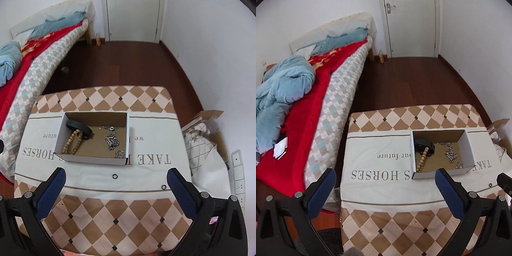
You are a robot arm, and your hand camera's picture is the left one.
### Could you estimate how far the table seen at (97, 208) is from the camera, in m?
About 0.251 m

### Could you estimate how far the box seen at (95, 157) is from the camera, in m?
About 0.251 m

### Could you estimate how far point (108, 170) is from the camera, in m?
About 0.303 m

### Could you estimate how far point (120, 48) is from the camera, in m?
About 1.538 m

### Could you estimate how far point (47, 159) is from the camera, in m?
About 0.302 m

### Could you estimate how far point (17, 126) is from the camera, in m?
About 0.363 m

